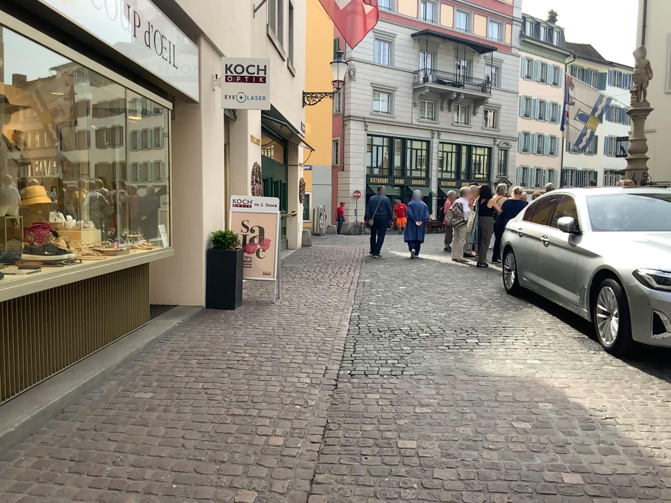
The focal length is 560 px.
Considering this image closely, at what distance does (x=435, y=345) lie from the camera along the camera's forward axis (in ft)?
16.3

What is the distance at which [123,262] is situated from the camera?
422cm

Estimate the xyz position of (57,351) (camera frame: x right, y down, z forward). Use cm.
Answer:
(-184, 67, 377)

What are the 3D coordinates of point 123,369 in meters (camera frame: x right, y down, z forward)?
(-1.57, 0.89, 4.22)

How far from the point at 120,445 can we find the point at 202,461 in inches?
19.3

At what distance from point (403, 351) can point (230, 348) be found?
1510mm

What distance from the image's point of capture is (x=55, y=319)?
3674 mm

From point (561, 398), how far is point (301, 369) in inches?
74.4

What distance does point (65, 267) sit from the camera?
3.58 meters

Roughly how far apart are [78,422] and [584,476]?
2.76 meters

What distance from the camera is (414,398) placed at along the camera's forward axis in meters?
3.74

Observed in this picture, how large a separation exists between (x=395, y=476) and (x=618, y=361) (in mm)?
2603

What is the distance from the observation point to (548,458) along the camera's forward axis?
2.82 metres

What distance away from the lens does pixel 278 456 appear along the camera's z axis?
9.68ft

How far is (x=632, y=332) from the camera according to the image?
4.36m

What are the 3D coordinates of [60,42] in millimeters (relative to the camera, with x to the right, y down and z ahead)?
(-1736, -1351, 3588)

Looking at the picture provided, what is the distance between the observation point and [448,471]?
9.00 ft
